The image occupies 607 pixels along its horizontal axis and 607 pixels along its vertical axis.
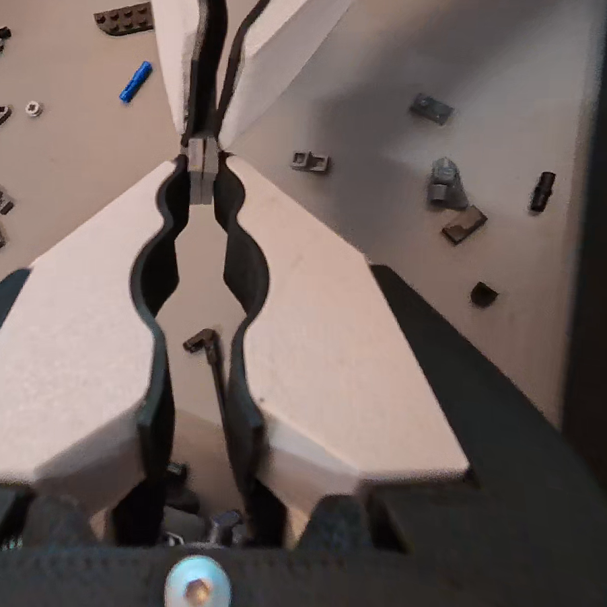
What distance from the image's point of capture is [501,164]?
23.9 cm

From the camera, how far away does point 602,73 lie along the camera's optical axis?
0.240 m

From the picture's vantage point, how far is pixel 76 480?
65 mm

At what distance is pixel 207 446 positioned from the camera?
0.223m

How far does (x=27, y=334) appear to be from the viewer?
76 mm

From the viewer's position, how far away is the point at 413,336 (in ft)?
0.286

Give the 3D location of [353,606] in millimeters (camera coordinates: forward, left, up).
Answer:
(55, -3, -26)

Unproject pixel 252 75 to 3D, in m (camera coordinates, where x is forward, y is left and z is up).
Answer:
(0.108, 0.011, 0.048)

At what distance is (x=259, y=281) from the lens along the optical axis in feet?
0.306

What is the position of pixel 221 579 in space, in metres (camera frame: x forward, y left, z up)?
(0.055, 0.009, -0.025)

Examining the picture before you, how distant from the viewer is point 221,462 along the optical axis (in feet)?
0.729

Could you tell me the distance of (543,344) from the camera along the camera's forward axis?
226 millimetres
